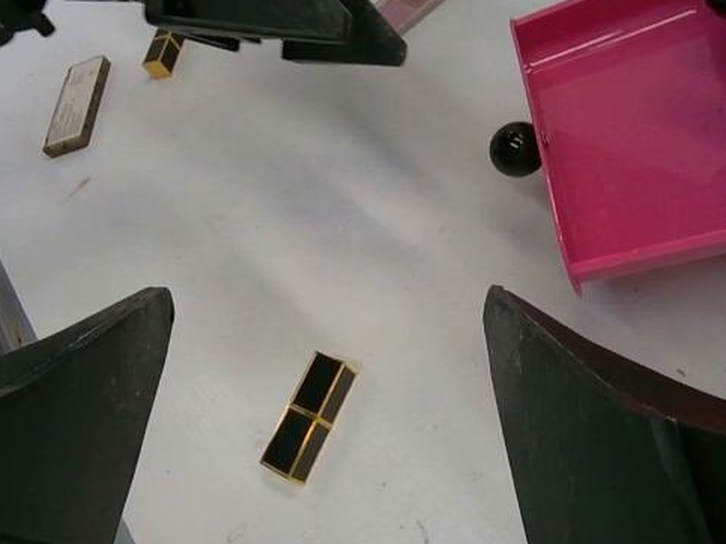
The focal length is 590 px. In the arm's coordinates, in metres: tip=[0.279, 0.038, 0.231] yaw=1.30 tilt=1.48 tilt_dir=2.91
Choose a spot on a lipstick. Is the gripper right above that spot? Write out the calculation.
Lipstick: pixel (311, 415)
Spot straight below the gripper: (472, 476)
Error right in the picture ~ -0.088 m
Error up in the picture ~ 0.036 m
Picture right, in the arm's axes = (cos(yaw), sin(yaw)) = (cos(1.30), sin(1.30)) = (0.267, 0.964)
Picture up, in the arm's axes = (-sin(yaw), cos(yaw)) = (-0.964, 0.267)
Move = error right * picture right + error up * picture up = -0.088 * (0.267, 0.964) + 0.036 * (-0.964, 0.267) = (-0.058, -0.075) m
New position = tip + move = (0.279, 0.038) + (-0.058, -0.075) = (0.221, -0.037) m
Distance to move = sqrt((-0.058)**2 + (-0.075)**2) = 0.095 m
Lined up (within 0.02 m)? 0.095 >= 0.02, so no
